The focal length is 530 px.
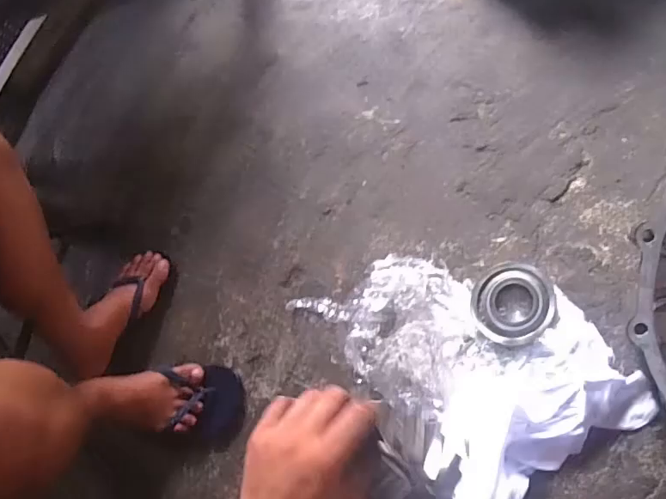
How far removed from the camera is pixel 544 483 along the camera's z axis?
579mm

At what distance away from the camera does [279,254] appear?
0.814 meters

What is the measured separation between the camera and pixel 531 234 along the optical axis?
2.230 ft

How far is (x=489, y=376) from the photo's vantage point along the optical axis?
62.6 cm

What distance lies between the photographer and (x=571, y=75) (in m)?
0.729

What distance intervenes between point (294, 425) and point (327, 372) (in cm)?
38.2

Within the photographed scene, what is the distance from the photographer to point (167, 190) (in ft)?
3.117

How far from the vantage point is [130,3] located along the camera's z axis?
1212mm

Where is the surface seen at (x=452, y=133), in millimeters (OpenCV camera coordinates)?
(172, -177, 767)

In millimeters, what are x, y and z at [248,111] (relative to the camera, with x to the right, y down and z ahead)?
(-158, -250, 927)

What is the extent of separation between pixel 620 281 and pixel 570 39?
16.20 inches

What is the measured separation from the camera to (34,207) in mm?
646

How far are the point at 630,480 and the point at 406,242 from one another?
1.469ft

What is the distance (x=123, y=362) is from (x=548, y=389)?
2.279 ft

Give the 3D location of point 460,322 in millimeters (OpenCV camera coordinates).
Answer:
(164, 93, 659)

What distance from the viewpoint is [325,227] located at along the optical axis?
79.9 centimetres
